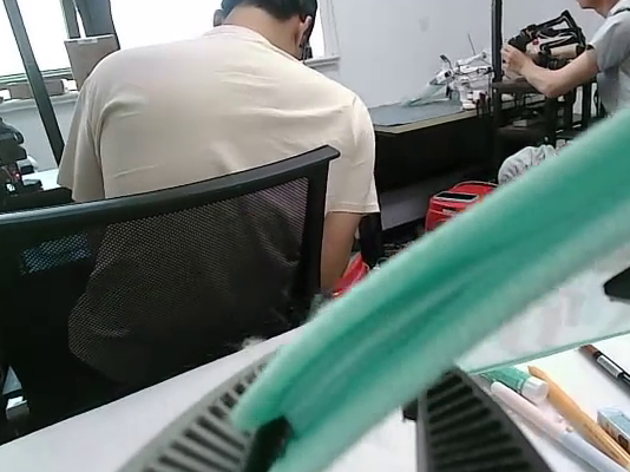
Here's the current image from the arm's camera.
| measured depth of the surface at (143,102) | 75 centimeters. |
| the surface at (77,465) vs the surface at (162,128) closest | The surface at (77,465). |
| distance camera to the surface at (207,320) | 78 centimeters. |
